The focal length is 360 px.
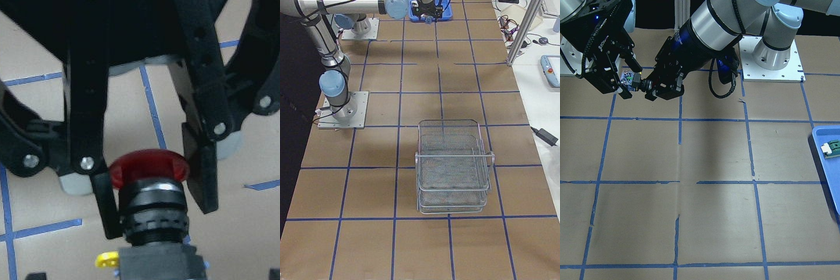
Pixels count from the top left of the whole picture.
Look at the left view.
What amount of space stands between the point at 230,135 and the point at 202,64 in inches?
1.52

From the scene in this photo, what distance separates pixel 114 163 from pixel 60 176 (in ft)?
0.079

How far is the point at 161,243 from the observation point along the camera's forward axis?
0.151 m

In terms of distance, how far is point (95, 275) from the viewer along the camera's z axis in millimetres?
476

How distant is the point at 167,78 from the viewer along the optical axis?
58.5 cm

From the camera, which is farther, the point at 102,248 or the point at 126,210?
the point at 102,248

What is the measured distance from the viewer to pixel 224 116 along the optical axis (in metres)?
0.152

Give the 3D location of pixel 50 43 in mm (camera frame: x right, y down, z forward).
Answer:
(-31, -34, 126)

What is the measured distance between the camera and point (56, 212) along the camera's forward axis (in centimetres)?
50.5

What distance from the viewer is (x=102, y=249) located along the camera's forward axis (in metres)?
0.488

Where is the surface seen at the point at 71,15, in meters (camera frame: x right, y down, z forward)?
(-0.023, -0.042, 0.121)

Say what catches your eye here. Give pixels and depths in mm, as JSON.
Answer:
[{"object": "red cap", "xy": [148, 167], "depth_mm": 169}]

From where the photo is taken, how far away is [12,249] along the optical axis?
48.6 centimetres

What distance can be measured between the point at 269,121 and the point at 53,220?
1.164 feet

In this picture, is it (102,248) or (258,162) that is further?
(258,162)

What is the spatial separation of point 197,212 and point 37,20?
0.429 metres

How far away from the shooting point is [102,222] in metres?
0.169

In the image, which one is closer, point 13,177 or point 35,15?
point 35,15
